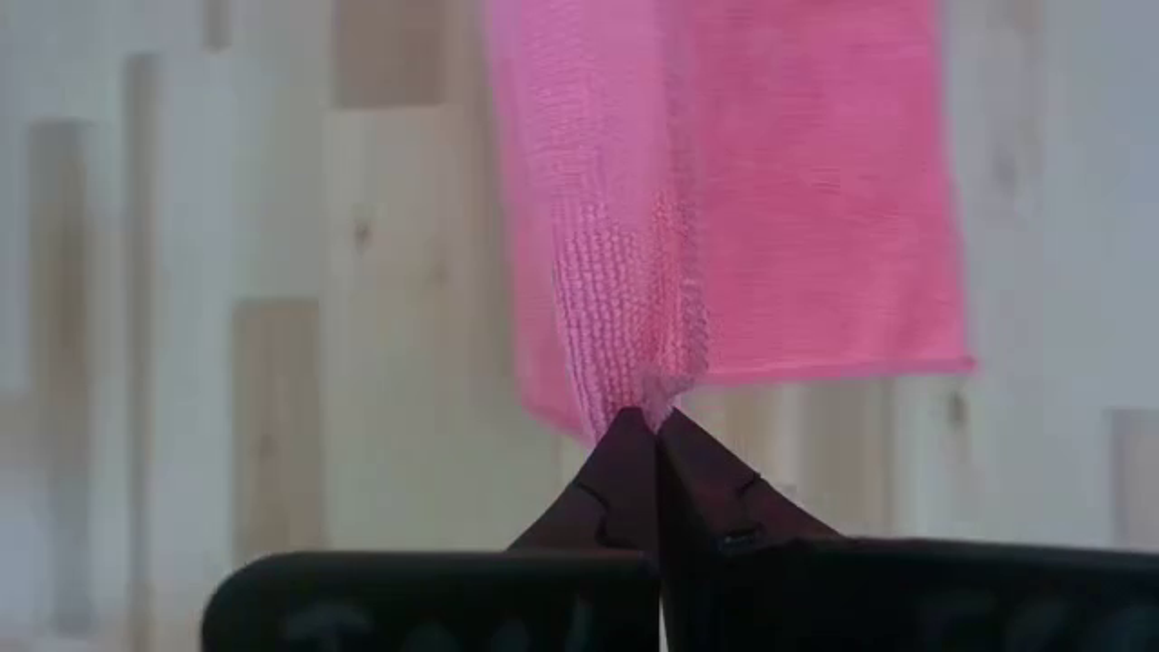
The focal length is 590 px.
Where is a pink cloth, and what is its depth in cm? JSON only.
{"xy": [734, 232], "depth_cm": 21.5}
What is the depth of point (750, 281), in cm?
21.5
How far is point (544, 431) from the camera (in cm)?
22.4
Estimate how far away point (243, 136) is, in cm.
23.3
